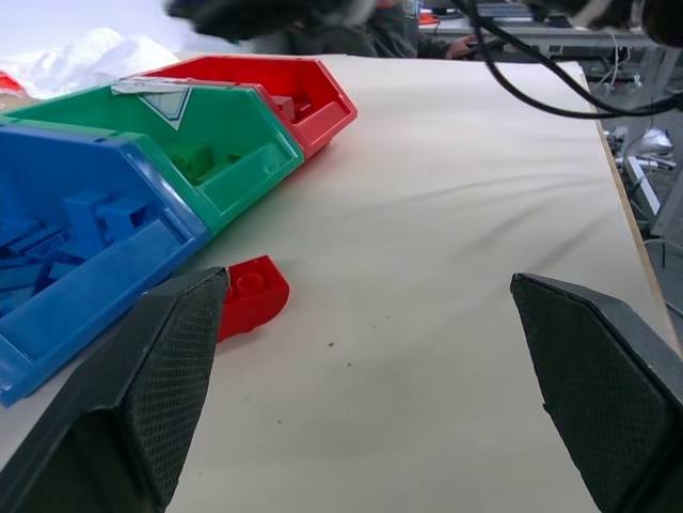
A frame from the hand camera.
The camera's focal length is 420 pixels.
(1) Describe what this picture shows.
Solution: A black two-fingered gripper is held over a pale tabletop with a loose red block and blue, green and red plastic bins holding blocks.
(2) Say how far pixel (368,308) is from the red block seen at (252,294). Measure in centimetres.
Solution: About 6.1 centimetres
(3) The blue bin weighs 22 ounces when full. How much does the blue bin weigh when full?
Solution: The blue bin weighs 22 ounces when full.
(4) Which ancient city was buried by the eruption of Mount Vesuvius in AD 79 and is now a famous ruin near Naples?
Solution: Pompeii
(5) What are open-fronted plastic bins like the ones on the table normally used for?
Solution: They are normally used for storing and sorting small parts.
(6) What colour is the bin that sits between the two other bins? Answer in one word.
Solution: Green
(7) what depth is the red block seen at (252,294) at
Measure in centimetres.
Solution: About 20.4 centimetres
